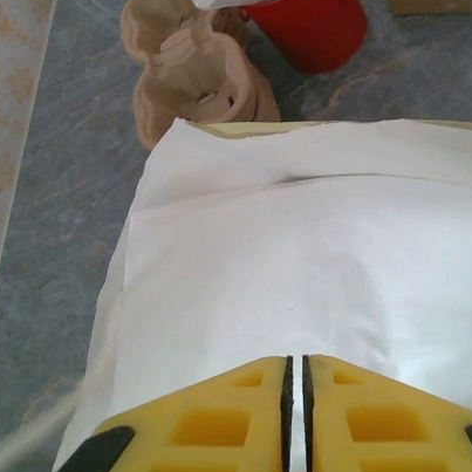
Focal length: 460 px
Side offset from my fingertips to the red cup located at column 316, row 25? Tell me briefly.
1.7 cm right, roughly.

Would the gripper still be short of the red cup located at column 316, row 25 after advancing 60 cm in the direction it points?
no

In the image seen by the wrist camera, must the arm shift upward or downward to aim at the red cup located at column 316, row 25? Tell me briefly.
Up, as the camera sees it.

